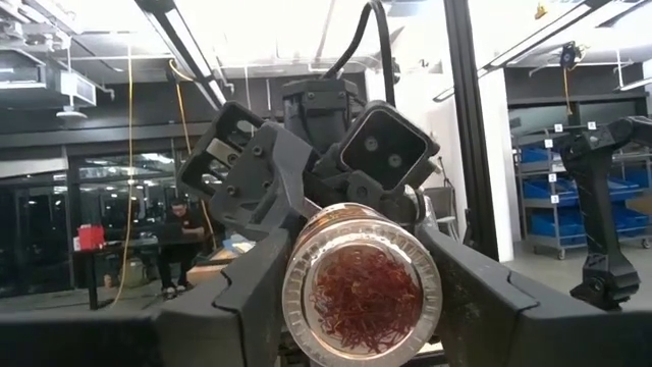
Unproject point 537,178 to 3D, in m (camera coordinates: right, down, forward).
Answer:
(2.780, -0.104, 4.345)

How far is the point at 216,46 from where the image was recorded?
11.894 ft

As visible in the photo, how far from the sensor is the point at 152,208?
4246 mm

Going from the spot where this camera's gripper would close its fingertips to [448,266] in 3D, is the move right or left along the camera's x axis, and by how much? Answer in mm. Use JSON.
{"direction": "right", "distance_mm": 21}

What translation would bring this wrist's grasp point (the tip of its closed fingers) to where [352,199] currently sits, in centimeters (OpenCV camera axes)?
(0.5, -1.1, 9.1)

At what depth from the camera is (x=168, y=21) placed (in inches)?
81.11

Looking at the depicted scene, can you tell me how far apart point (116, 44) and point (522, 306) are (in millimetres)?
4459

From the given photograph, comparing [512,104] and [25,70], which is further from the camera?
[512,104]

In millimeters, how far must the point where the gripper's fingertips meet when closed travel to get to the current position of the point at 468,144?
556

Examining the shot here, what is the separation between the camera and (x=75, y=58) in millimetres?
3691

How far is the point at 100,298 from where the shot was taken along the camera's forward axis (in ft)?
13.206

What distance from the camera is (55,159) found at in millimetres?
4183

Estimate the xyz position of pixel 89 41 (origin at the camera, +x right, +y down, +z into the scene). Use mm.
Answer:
(-2502, -1523, 3415)

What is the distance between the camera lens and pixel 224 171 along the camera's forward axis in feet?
0.631

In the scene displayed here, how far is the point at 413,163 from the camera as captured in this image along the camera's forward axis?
20.9cm

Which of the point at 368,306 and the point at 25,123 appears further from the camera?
the point at 25,123

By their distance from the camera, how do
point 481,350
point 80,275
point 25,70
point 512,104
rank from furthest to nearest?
point 512,104 > point 80,275 > point 25,70 > point 481,350

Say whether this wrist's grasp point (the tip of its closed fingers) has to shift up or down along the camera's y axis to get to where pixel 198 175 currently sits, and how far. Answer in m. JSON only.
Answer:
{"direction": "up", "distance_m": 0.025}

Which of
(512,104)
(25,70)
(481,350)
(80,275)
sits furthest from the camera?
(512,104)

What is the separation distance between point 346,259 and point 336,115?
0.199 metres

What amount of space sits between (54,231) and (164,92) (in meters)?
2.252

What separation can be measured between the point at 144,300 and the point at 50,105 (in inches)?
106.75

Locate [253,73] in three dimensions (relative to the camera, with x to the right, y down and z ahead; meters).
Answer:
(-0.975, -1.468, 4.283)

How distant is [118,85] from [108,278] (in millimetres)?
2500

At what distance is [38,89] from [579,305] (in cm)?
504.0

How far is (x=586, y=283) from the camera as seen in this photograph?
660 millimetres

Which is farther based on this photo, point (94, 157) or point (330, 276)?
point (94, 157)
